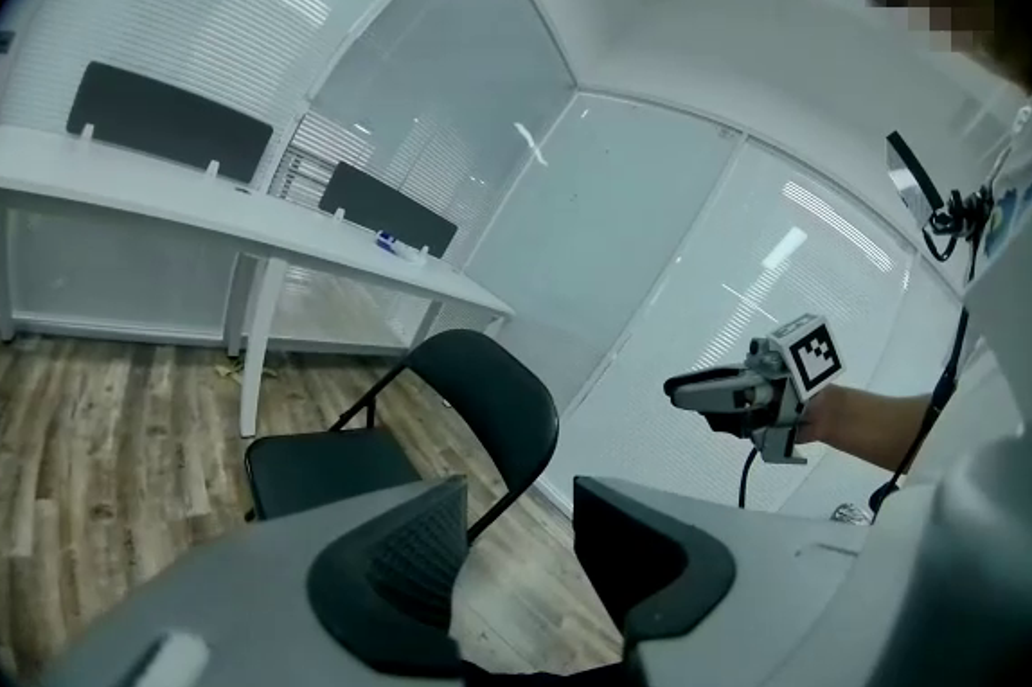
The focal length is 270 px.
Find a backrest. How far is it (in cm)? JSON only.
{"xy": [497, 396], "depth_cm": 58.8}
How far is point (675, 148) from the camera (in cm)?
119.8
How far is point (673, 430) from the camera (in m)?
1.18
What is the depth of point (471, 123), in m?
1.22
